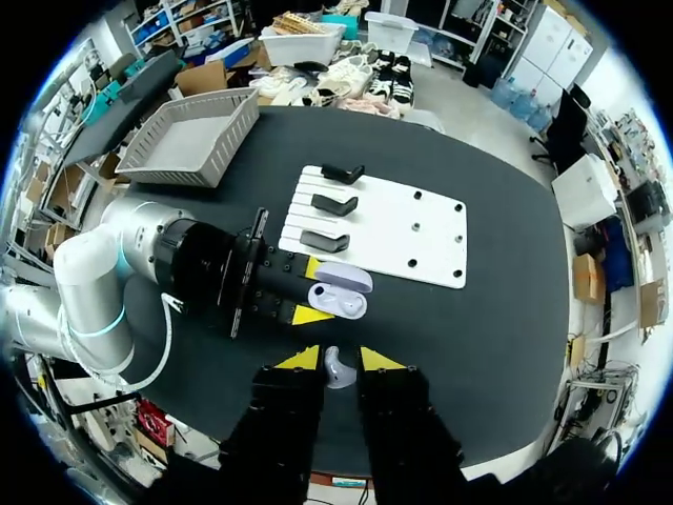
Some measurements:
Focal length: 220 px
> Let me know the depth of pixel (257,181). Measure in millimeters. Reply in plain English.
360 millimetres, roughly.
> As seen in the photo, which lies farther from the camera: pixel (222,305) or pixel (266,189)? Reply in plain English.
pixel (266,189)
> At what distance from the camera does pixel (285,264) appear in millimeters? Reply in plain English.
Around 203 millimetres.
